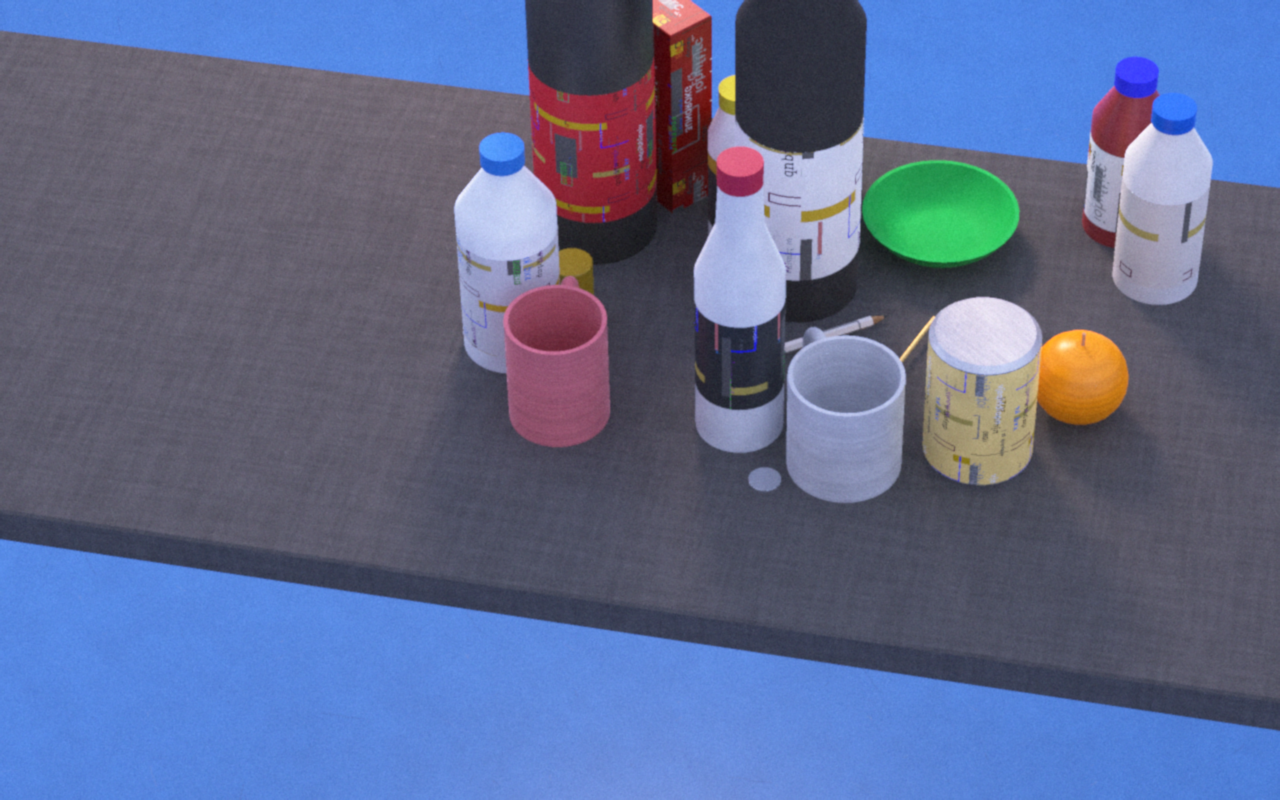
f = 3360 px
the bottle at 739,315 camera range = 7 feet.
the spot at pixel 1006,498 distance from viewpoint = 7 feet.
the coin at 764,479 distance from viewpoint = 7 feet.
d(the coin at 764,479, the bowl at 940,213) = 1 foot.
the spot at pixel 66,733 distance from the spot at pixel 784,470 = 3 feet.
